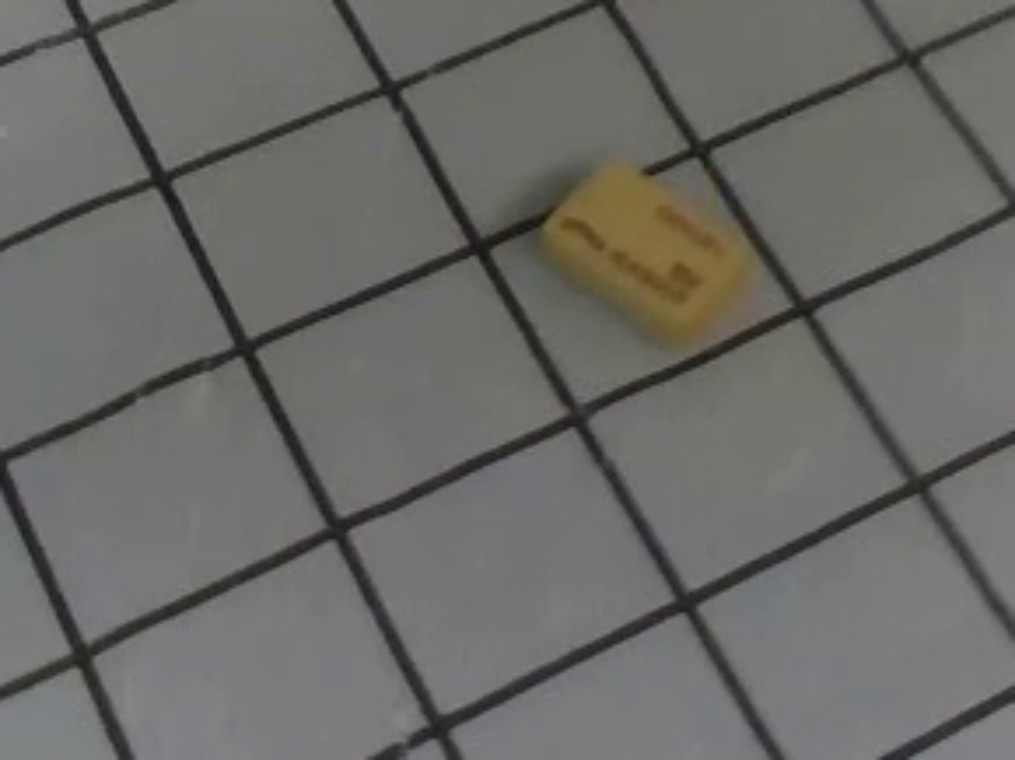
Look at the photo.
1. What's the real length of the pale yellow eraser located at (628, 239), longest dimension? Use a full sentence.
The maximum extent of the pale yellow eraser located at (628, 239) is roughly 3.8cm.
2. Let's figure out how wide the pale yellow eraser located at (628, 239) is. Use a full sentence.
The pale yellow eraser located at (628, 239) has a width of 2.6cm.
